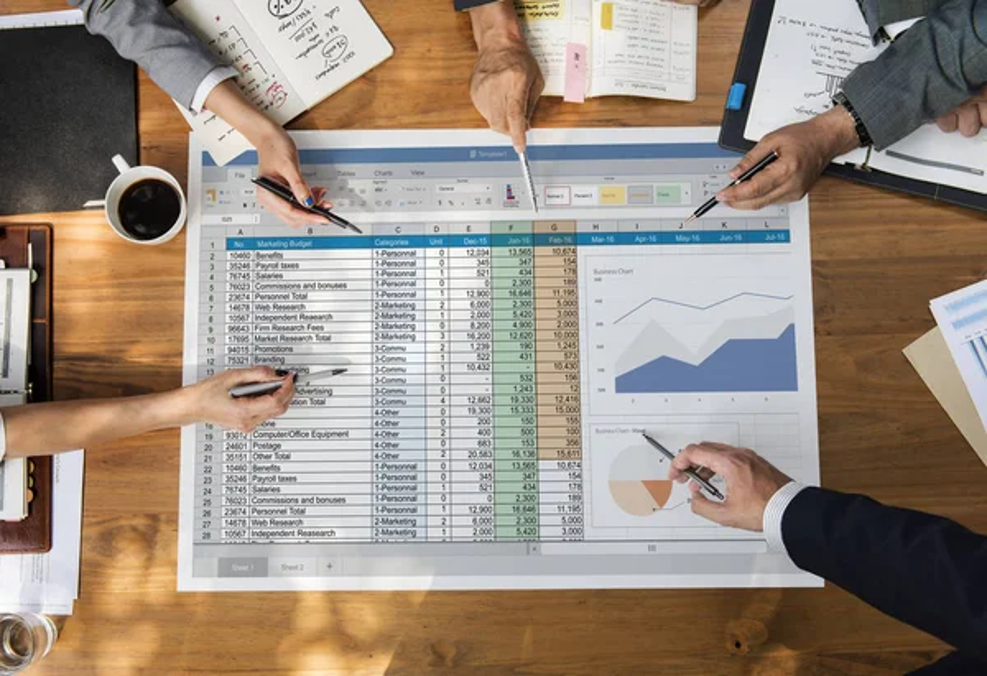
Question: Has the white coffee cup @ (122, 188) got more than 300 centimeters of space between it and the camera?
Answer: no

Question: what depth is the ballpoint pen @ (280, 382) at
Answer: The ballpoint pen @ (280, 382) lies at roughly 120 centimeters from the camera.

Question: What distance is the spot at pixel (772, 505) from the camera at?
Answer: The distance between the lens and the spot at pixel (772, 505) is 108 centimeters.

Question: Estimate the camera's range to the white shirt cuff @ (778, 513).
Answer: The white shirt cuff @ (778, 513) sits 108 centimeters from the camera.

